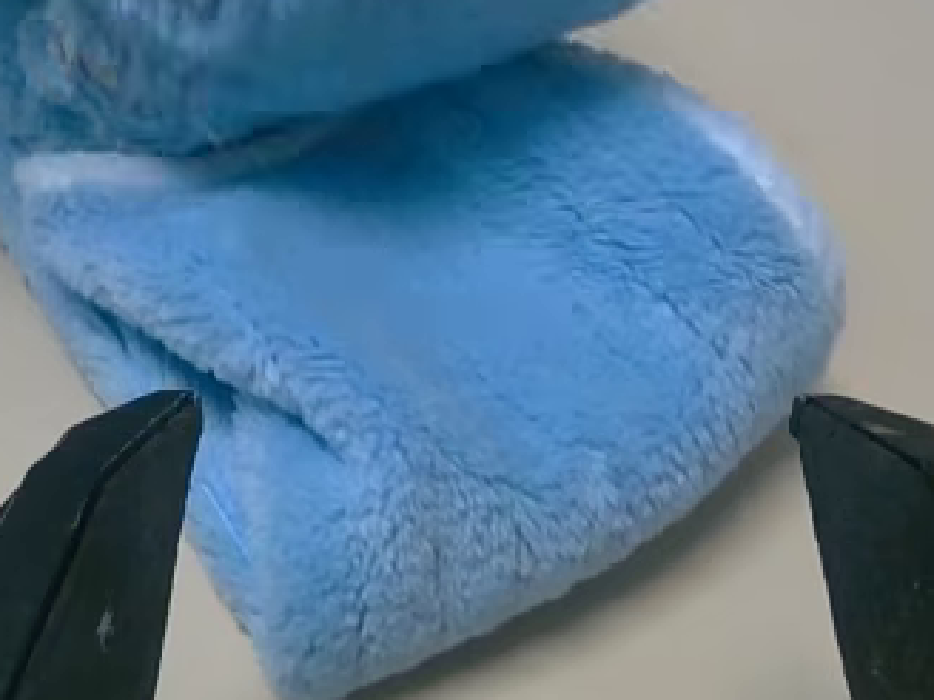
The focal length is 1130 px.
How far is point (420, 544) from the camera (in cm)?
16.1
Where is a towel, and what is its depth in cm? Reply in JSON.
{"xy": [482, 317], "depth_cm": 19.3}
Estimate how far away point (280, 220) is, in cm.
20.5
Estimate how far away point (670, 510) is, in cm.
17.7
